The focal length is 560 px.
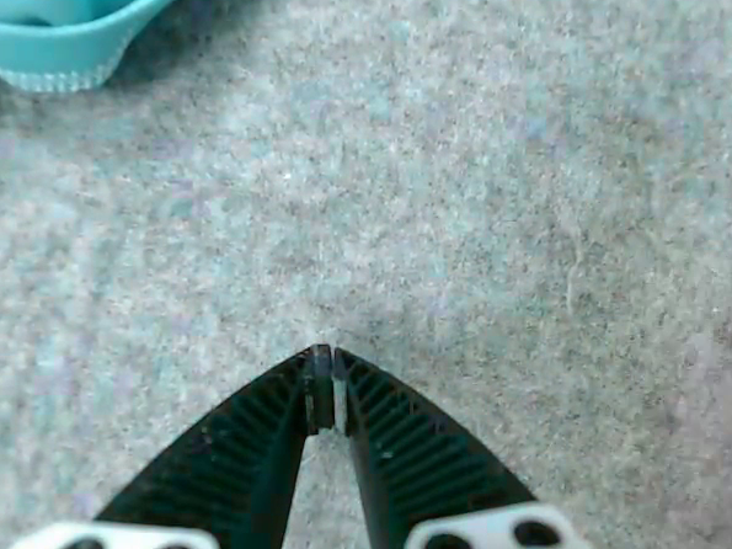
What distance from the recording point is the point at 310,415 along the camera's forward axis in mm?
117

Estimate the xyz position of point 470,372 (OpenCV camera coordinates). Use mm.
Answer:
(26, 24, 139)

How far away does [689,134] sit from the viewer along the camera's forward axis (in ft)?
0.474

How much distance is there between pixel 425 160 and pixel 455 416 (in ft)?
0.209

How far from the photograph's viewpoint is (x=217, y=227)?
134mm

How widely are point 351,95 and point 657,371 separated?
0.103 metres

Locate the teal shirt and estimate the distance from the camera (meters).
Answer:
(62, 24), 0.103 meters

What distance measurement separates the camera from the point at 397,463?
9.2cm

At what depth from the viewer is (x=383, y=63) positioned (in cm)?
13.7

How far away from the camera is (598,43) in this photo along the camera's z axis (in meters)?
0.142

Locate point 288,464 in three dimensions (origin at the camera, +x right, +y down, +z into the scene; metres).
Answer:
(-0.014, 0.035, 0.104)

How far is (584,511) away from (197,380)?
101mm

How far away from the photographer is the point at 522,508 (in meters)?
0.080

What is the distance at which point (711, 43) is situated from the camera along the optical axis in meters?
0.145

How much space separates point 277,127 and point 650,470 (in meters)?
0.126
